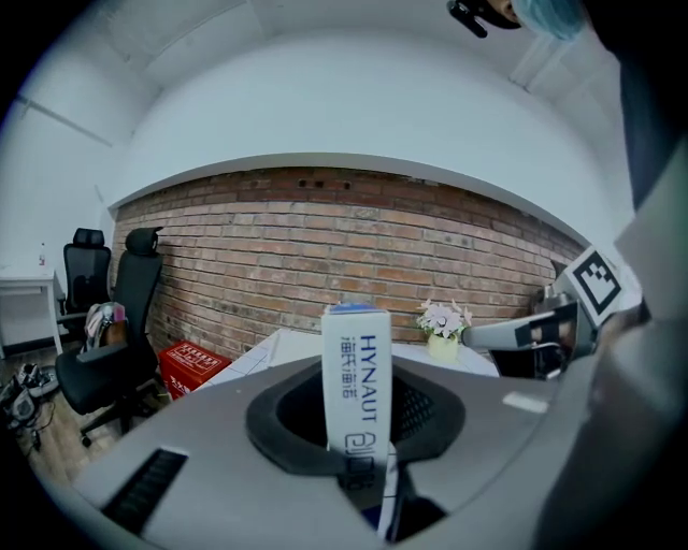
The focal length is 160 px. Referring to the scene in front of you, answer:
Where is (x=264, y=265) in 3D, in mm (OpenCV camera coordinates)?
(-347, -37, 649)

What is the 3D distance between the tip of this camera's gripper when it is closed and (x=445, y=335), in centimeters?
47.5

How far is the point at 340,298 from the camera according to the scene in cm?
63.3

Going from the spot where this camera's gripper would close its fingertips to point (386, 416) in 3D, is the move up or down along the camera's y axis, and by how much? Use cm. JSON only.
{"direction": "down", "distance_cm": 2.2}

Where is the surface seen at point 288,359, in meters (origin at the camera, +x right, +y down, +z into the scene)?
(-0.119, 0.176, 0.303)

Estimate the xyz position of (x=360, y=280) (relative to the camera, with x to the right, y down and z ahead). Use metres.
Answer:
(0.056, 0.025, 0.631)

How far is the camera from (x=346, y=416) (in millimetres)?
67

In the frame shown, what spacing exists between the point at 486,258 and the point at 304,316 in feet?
2.77

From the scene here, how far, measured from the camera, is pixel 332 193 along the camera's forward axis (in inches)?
25.10

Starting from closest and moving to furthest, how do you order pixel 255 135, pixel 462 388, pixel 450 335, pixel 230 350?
pixel 462 388 → pixel 450 335 → pixel 255 135 → pixel 230 350

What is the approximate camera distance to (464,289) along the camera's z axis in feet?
2.00

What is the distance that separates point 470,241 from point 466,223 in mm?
79

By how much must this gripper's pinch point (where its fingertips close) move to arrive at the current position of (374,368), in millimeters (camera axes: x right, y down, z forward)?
(6, -8, -39)

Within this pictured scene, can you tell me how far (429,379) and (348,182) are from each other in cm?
72.3

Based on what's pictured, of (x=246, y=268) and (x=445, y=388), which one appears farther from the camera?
(x=246, y=268)

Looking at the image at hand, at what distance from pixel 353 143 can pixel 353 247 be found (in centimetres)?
39.3

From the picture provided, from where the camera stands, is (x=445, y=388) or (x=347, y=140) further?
(x=347, y=140)

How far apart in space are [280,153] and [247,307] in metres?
0.66

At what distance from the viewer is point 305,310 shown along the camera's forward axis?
63.9 centimetres

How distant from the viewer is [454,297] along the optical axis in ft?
2.01

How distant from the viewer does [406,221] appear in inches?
24.55

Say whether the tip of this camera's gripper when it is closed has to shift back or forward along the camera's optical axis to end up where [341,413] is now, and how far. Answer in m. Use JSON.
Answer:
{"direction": "back", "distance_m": 0.042}

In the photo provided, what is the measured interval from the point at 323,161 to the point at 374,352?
692mm

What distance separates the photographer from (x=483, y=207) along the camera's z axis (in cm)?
60.4

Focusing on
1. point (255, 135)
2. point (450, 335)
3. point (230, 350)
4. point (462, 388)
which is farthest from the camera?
point (230, 350)

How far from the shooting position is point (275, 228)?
2.127 feet

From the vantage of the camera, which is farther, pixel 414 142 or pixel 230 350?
pixel 230 350
